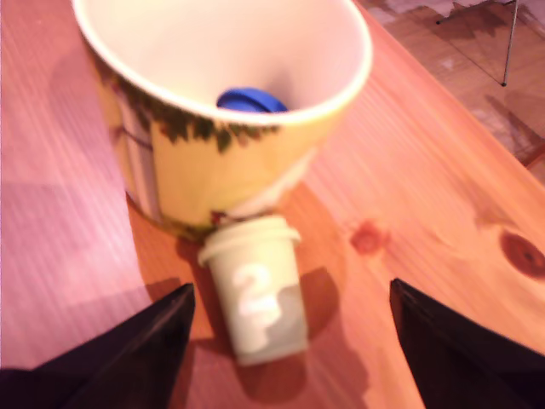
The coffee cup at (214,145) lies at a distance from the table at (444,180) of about 151 mm.
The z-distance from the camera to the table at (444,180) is 203 mm.
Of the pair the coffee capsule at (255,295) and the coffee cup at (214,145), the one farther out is the coffee capsule.
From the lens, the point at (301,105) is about 145 mm away.
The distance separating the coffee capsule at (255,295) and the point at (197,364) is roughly 36 mm.
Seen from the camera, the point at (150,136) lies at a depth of 97 mm.
